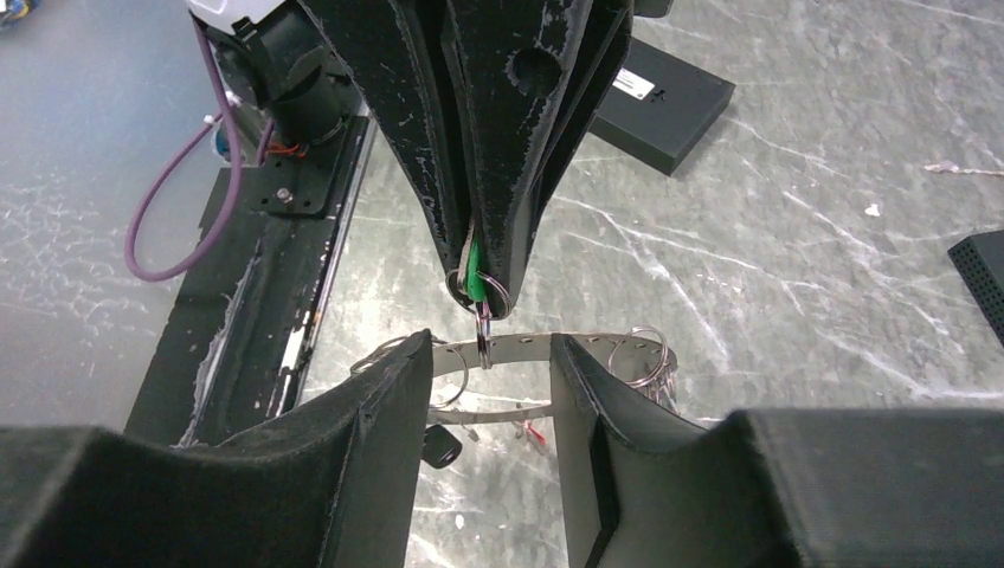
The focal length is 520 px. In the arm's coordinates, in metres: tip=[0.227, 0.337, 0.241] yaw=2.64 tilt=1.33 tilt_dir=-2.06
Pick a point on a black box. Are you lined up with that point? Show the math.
Black box: at (667, 99)
Going straight down, the gripper lands at: (527, 454)
Offset right in the picture ≈ 0.127 m
Offset up in the picture ≈ 0.289 m
Picture right, in the arm's axes = (cos(yaw), sin(yaw)) = (cos(2.64), sin(2.64)) = (-0.877, 0.481)
Picture up, in the arm's axes = (-sin(yaw), cos(yaw)) = (-0.481, -0.877)
Move = offset right × picture right + offset up × picture up = 0.127 × (-0.877, 0.481) + 0.289 × (-0.481, -0.877) = (-0.250, -0.192) m
Goal = tip + move = (0.227, 0.337) + (-0.250, -0.192) = (-0.023, 0.145) m
Length of the move = √((-0.250)² + (-0.192)²) = 0.315 m
Lined up (within 0.02 m)? 0.315 ≥ 0.02, so no
